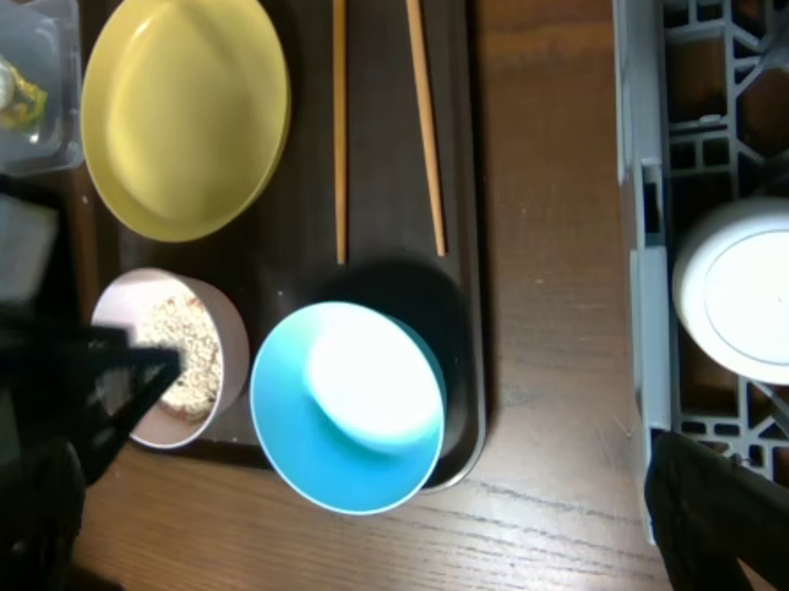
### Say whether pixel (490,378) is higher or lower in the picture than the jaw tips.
In the picture, pixel (490,378) appears higher than the jaw tips.

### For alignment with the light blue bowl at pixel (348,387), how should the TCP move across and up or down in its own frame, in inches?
The gripper should go 0.2 inches left and 5.7 inches down.

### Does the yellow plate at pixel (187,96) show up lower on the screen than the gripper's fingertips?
No.

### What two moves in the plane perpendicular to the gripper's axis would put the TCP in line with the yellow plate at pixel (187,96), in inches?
4.7 inches left and 0.8 inches up, roughly.

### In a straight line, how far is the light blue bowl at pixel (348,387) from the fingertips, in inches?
Around 10.7 inches, I'd say.

